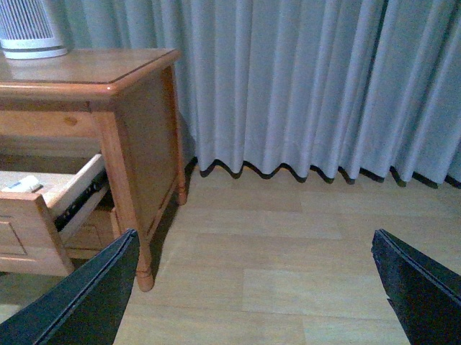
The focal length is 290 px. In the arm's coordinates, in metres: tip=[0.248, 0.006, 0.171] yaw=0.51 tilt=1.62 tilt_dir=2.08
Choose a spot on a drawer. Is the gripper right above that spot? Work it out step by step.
Drawer: at (39, 221)
Going straight down, the gripper lands: below the image
Gap right in the image ≈ -0.249 m
Gap up in the image ≈ 0.207 m
Image right, in the arm's axes = (cos(yaw), sin(yaw)) = (cos(0.51), sin(0.51)) = (0.873, 0.488)
Image up, in the arm's axes = (-sin(yaw), cos(yaw)) = (-0.488, 0.873)
Move = gap right · image right + gap up · image up = -0.249 · (0.873, 0.488) + 0.207 · (-0.488, 0.873) = (-0.318, 0.059) m
Target = tip + move = (0.248, 0.006) + (-0.318, 0.059) = (-0.070, 0.065) m
Length of the move = √((-0.318)² + 0.059²) = 0.323 m
Lined up (within 0.02 m)? 0.323 ≥ 0.02, so no
